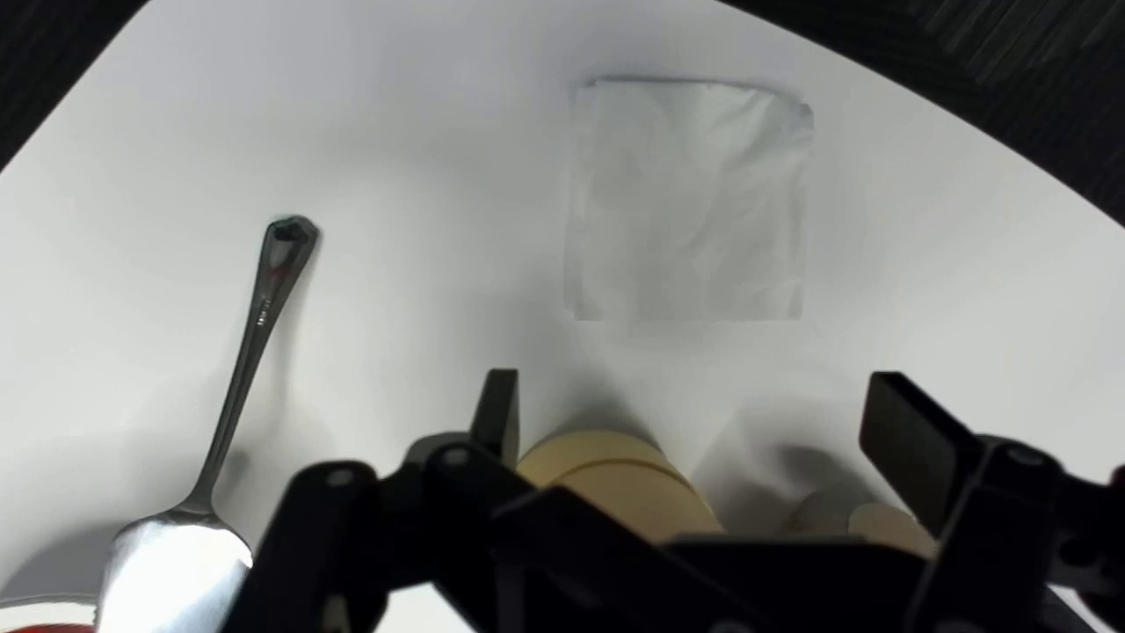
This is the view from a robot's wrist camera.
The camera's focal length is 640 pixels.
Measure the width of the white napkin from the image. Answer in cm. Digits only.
11.1

